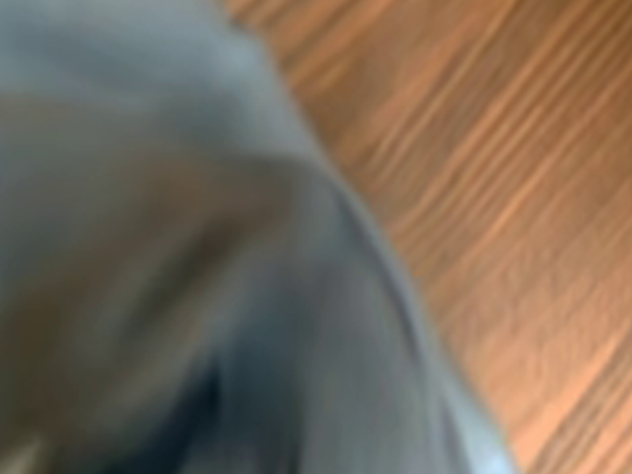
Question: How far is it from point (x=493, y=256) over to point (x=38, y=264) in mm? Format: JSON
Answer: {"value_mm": 115}

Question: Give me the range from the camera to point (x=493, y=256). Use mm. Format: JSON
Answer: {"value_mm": 228}

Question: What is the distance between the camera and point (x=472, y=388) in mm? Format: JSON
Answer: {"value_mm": 235}

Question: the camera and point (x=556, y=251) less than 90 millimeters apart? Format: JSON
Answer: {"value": false}

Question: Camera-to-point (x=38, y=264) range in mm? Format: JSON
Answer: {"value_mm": 205}

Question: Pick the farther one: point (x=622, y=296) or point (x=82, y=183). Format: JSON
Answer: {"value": "point (x=622, y=296)"}

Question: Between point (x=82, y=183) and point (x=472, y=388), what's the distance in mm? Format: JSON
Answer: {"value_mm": 116}

